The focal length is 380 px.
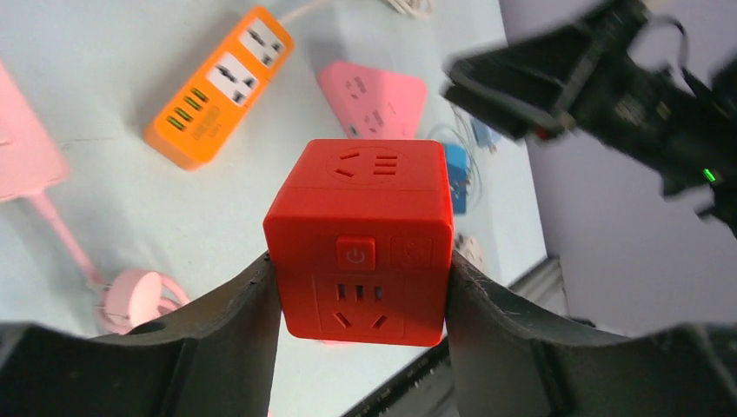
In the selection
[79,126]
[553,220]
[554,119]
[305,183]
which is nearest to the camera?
[305,183]

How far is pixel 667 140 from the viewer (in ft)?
0.847

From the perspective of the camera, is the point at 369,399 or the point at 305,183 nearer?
the point at 305,183

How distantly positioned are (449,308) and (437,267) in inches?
1.03

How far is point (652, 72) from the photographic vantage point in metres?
0.261

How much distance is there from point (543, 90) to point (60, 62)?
33.4cm

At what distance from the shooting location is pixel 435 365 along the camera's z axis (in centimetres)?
50.7

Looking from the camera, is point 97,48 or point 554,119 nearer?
point 554,119

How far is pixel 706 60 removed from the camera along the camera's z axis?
0.590 meters

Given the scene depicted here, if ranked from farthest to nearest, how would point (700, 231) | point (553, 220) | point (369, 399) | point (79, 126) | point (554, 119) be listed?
point (553, 220) → point (700, 231) → point (369, 399) → point (79, 126) → point (554, 119)

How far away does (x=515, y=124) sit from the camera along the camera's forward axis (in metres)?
0.322

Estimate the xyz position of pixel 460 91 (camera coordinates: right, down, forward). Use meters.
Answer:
(0.077, -0.102, 0.324)

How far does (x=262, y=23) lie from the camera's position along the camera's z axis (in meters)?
0.338

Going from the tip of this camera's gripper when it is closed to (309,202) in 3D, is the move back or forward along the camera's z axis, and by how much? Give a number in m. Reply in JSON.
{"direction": "back", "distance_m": 0.032}

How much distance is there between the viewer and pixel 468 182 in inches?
23.44

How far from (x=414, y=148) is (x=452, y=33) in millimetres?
549

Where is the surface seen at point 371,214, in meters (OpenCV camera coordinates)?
(0.000, 0.002, 0.112)

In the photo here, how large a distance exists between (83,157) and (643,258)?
862 mm

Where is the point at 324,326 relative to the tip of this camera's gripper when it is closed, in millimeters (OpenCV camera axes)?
(-16, 24, -12)

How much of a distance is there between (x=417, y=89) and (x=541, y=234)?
482mm

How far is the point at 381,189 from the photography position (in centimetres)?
12.2

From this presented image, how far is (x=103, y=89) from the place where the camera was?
0.275 meters

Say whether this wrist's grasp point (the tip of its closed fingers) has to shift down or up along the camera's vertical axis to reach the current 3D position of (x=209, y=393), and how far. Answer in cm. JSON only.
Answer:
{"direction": "down", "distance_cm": 1.8}

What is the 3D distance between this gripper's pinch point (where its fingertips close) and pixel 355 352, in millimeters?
301

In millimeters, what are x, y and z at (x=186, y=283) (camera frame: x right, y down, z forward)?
(-150, 61, 302)

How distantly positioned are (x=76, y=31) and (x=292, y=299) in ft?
0.916

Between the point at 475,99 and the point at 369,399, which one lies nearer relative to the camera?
the point at 475,99
